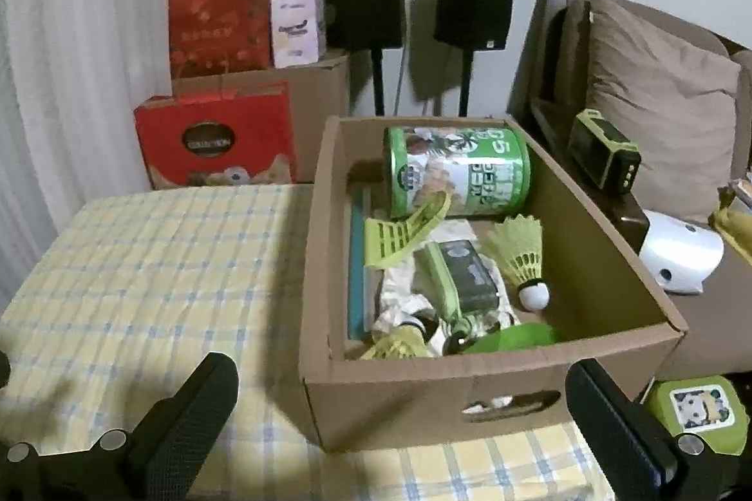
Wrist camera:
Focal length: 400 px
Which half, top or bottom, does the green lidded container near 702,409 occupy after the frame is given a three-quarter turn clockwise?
Top
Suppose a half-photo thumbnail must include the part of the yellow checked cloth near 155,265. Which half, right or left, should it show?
Left
